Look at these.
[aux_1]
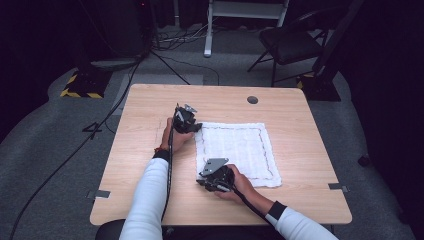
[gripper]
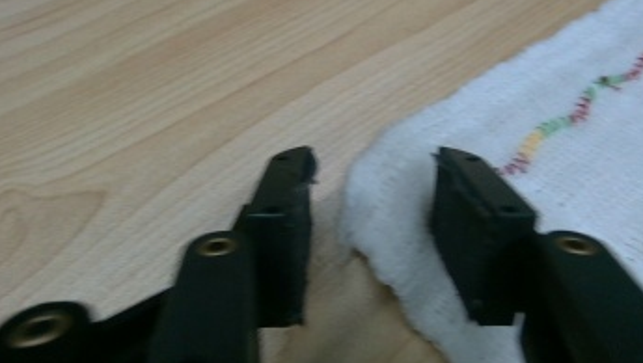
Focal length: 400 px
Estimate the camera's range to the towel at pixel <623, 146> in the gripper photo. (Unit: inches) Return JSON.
{"answer_in": 4.8}
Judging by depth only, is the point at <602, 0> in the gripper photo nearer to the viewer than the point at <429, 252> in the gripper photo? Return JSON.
{"answer": false}
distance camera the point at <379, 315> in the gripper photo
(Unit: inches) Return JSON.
{"answer_in": 3.8}
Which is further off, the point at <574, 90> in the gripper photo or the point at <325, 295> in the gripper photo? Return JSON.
{"answer": "point at <574, 90> in the gripper photo"}
